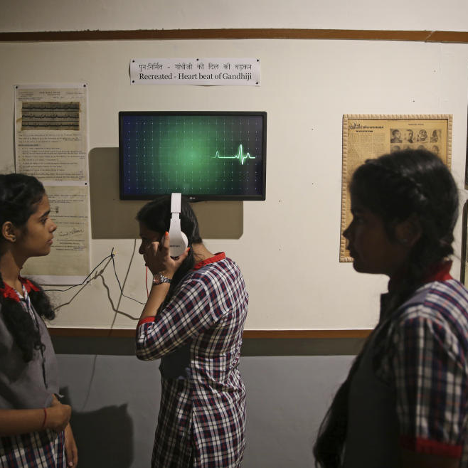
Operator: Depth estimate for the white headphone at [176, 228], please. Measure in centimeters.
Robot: 126.3 cm
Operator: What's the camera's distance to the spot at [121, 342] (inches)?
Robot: 68.2 in
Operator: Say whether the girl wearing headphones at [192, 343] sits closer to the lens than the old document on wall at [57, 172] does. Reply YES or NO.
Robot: YES
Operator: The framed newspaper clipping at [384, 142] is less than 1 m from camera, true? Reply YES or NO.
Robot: NO
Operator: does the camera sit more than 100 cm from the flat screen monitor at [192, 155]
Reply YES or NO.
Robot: YES
